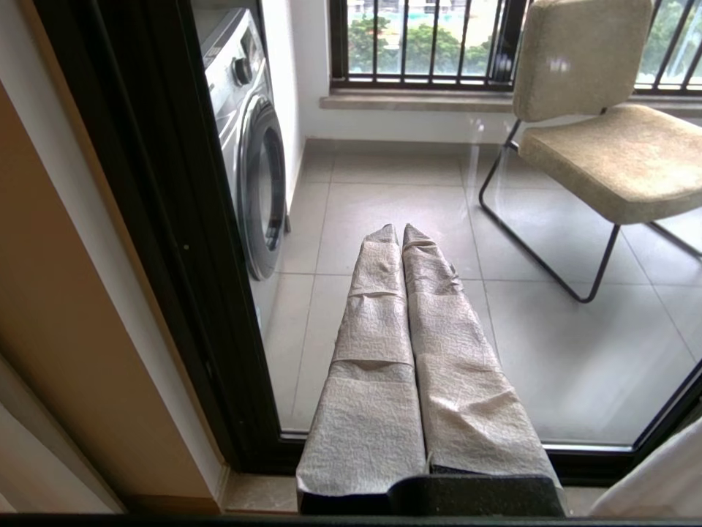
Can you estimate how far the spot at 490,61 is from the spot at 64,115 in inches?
approx 67.5 inches

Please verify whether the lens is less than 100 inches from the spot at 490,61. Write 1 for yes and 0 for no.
1

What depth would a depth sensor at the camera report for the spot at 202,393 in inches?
Close to 33.1 inches.

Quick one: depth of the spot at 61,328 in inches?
Estimated at 24.1 inches.

